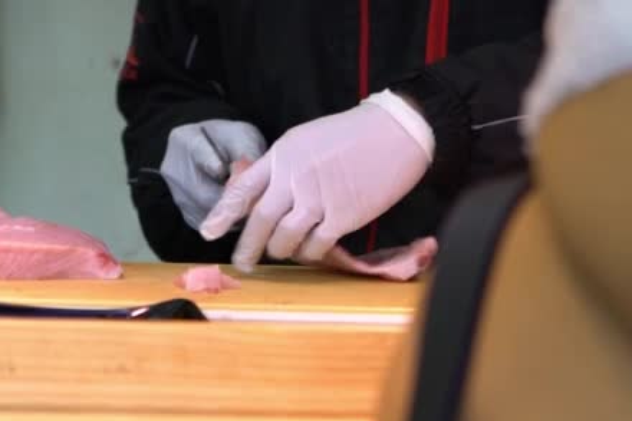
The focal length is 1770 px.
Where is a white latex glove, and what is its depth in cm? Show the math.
Pixel: (323, 180)
Opposite edges: (206, 237), (424, 122)
Span in pixels = √((424 - 206)² + (237 - 122)²) = 246 px
Real span ≈ 17.8 cm
Depth = focal length × real span / span in pixels = 1770 × 17.8 / 246 = 128.1 cm
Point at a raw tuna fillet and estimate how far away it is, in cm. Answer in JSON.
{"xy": [5, 247], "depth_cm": 128.8}
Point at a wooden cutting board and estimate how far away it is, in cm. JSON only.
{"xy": [127, 289], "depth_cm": 126.4}
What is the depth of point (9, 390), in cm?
106.6
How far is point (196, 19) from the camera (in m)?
1.631
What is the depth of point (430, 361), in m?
0.762
